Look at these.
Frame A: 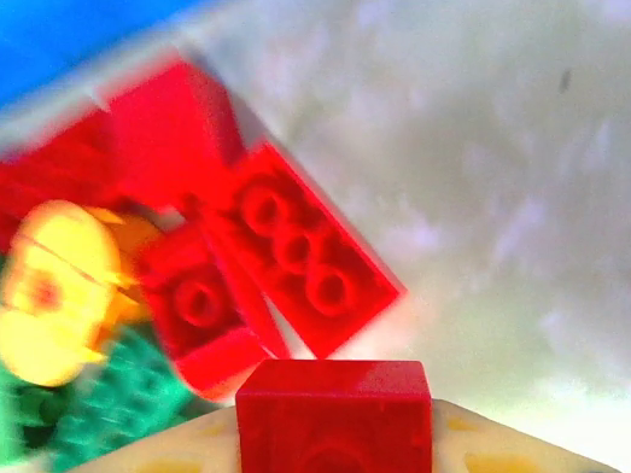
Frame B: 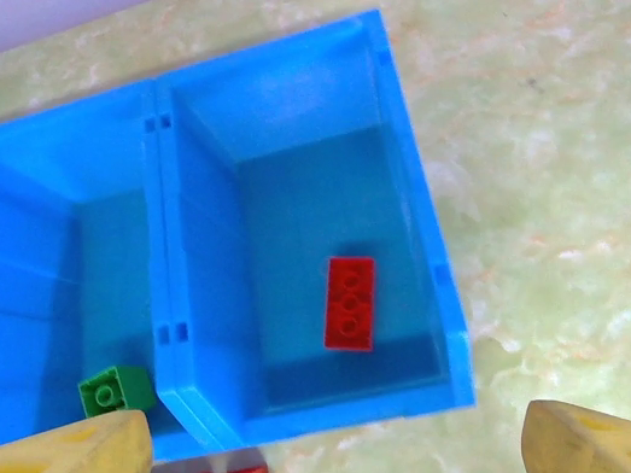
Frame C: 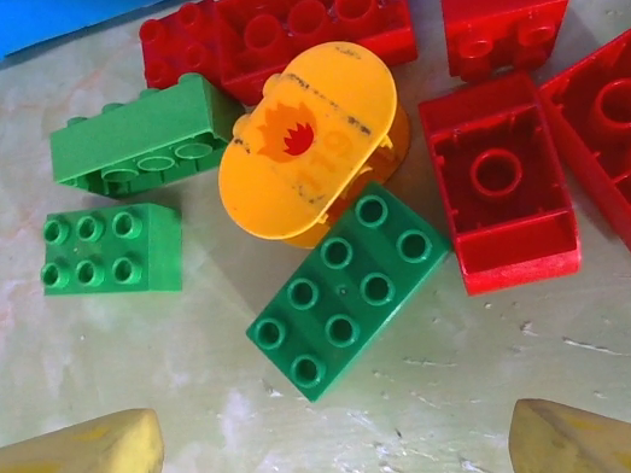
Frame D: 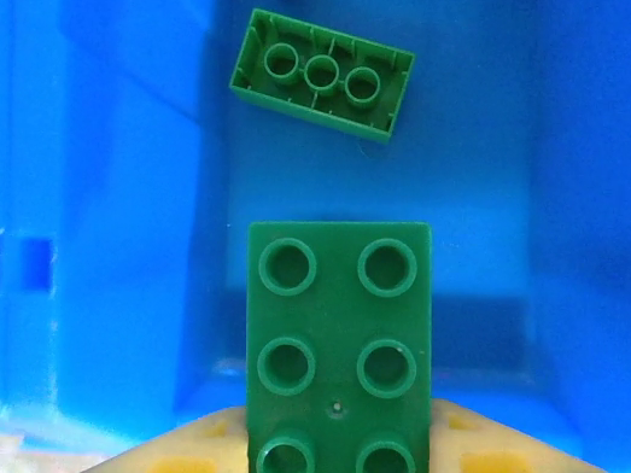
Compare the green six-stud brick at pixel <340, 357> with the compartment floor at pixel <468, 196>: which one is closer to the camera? The green six-stud brick.
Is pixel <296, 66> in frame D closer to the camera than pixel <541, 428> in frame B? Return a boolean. False
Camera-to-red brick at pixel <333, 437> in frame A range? 6.8 cm.
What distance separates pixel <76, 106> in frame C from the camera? 20.9 cm.
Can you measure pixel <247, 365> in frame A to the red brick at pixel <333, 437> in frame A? 8.6 cm.
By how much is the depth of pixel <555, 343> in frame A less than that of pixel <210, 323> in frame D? 4.5 cm.
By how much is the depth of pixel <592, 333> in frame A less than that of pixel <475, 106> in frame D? 5.6 cm.
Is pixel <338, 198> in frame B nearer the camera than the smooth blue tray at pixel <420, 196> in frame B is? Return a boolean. False
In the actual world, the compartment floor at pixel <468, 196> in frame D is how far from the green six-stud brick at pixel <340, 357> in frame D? 13.6 cm.
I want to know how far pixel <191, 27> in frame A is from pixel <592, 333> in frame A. 17.7 cm.
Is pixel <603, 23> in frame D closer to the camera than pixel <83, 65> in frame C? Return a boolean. True
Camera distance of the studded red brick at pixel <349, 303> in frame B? 33.0 cm.
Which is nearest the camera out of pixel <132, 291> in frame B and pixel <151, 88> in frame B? Pixel <151, 88> in frame B.
